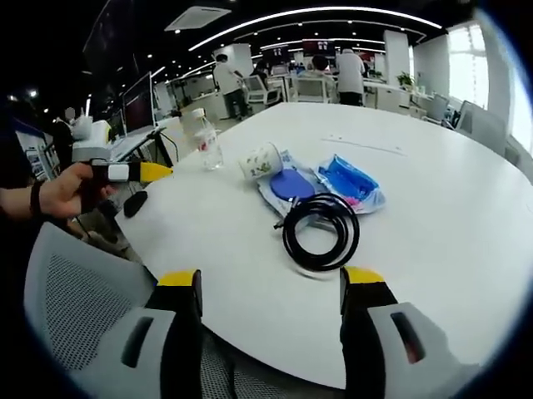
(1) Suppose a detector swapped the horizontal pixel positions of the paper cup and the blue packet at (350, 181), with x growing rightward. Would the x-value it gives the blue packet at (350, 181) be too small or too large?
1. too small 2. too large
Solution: 1
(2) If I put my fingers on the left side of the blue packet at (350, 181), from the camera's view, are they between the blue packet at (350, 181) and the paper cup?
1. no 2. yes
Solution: 2
